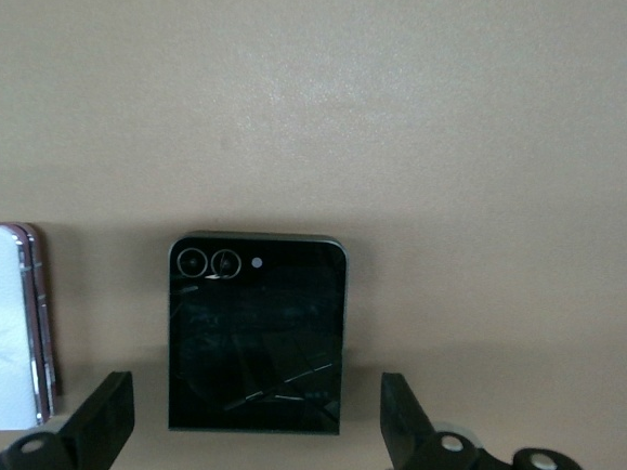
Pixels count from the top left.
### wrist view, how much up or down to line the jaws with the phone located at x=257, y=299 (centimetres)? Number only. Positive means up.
3.3

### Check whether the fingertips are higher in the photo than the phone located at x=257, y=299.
no

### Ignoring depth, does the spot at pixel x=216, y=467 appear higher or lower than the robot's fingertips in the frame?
lower

